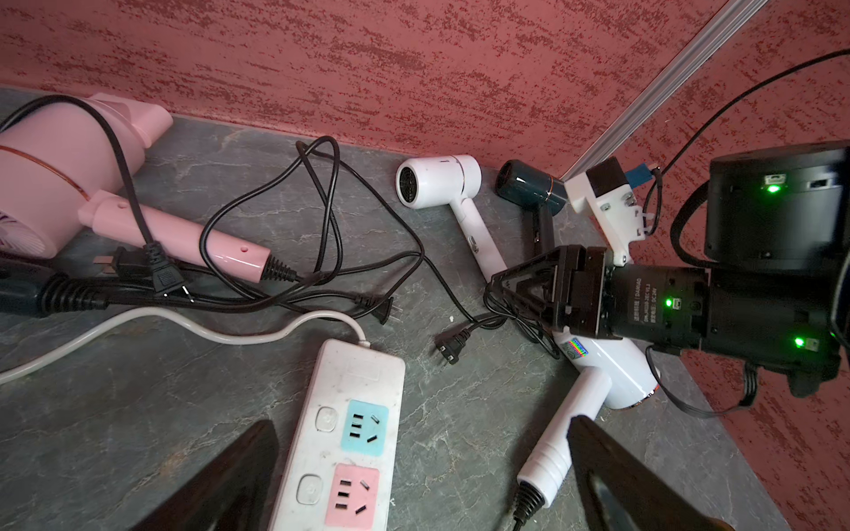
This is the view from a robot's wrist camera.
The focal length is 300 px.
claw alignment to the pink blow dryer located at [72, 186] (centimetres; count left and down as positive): [26, -4]
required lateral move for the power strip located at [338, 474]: left
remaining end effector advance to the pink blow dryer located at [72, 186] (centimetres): 16
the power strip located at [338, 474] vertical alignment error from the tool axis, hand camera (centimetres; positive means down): 14
